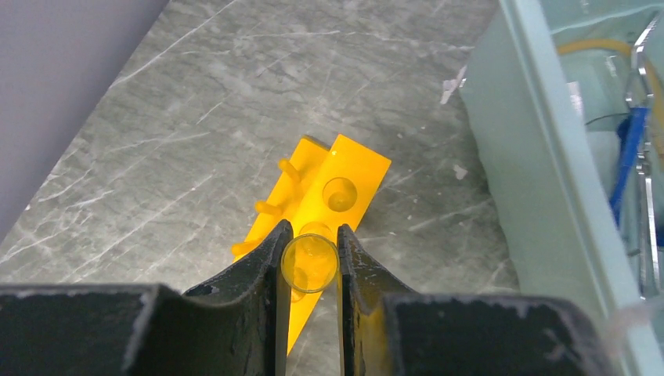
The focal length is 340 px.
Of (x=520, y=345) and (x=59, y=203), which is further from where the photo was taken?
(x=59, y=203)

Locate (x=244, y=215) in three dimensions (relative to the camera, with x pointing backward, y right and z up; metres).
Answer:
(-0.303, -0.077, -0.023)

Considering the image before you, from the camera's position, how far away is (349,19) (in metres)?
0.322

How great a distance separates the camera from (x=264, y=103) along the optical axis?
314mm

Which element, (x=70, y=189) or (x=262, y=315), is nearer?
(x=262, y=315)

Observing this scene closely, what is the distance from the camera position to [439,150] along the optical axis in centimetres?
30.7

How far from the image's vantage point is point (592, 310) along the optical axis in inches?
6.82

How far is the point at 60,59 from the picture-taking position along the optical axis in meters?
0.288

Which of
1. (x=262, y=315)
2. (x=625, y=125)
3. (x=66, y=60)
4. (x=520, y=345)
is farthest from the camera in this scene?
(x=66, y=60)

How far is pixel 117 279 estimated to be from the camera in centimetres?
30.0

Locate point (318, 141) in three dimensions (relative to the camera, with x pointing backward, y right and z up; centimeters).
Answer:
(-31.0, -1.2, 4.5)

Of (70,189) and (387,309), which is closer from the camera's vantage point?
(387,309)

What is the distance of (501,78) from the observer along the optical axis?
22.1 centimetres

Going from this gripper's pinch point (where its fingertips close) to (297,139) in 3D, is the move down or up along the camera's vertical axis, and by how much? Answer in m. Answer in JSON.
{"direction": "up", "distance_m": 0.063}

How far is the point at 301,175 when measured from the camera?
27.7 cm

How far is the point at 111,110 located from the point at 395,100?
0.877ft

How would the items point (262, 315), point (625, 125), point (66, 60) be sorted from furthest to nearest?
point (66, 60)
point (625, 125)
point (262, 315)

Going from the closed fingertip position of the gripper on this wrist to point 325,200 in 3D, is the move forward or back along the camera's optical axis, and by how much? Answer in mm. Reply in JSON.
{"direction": "forward", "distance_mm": 44}

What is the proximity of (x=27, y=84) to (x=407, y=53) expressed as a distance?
0.327 meters

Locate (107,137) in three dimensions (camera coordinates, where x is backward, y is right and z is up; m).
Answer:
(-0.314, -0.209, 0.049)

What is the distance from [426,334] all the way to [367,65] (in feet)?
1.030

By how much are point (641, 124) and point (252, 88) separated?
0.316 metres

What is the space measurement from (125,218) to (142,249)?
0.032 m

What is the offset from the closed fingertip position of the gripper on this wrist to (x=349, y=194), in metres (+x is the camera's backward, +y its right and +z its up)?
(-0.044, 0.017, 0.015)

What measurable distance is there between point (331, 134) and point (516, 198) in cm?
16.0

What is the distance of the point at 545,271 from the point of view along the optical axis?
0.226 m

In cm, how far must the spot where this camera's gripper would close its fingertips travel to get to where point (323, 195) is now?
4.7
